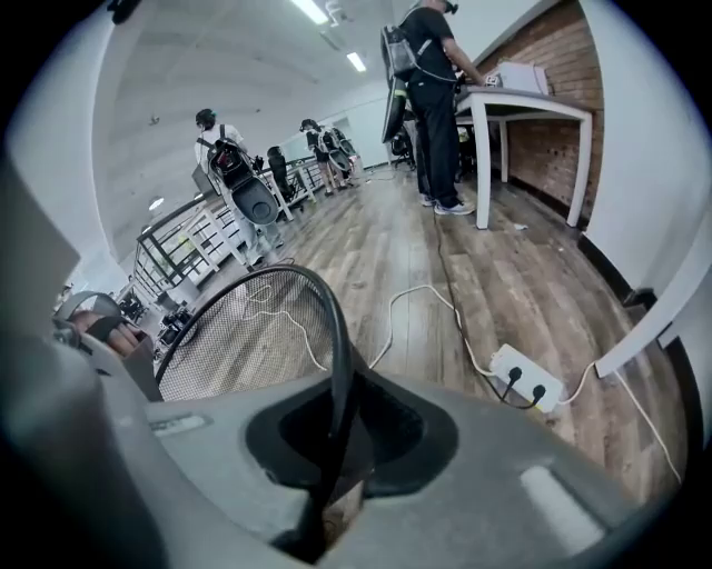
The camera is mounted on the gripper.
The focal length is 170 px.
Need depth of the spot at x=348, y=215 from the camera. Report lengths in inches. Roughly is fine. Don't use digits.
seventy-one inches

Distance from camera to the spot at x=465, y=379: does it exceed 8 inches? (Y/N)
Y

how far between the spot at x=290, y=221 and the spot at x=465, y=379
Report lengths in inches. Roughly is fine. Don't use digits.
one hundred thirteen inches

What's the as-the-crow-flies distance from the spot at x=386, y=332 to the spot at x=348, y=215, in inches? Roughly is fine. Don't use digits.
sixty-one inches

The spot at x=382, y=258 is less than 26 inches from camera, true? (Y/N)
N

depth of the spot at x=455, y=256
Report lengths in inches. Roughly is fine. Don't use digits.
thirty-one inches

